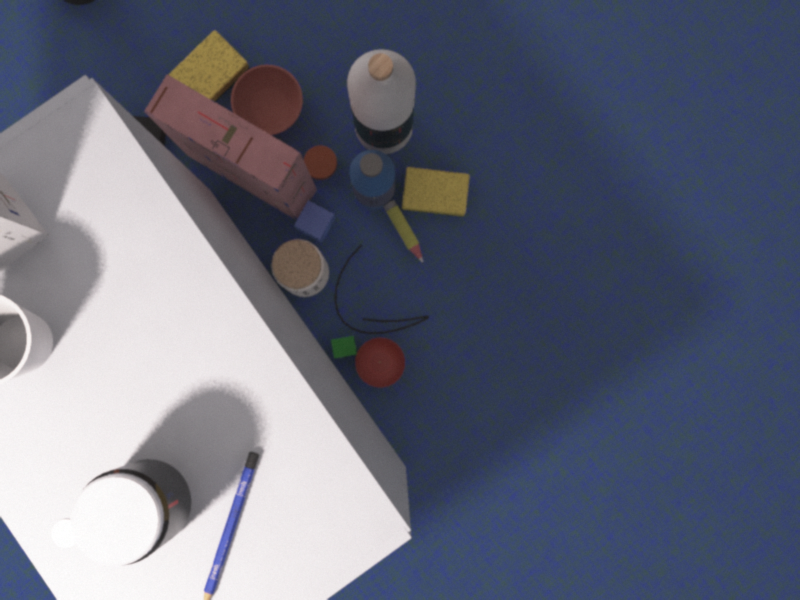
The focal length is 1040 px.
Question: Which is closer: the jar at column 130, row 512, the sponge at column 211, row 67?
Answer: jar

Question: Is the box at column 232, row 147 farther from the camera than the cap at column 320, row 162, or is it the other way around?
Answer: cap

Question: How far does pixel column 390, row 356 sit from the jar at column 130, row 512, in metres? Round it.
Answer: 0.70

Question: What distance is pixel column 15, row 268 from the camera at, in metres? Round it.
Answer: 0.95

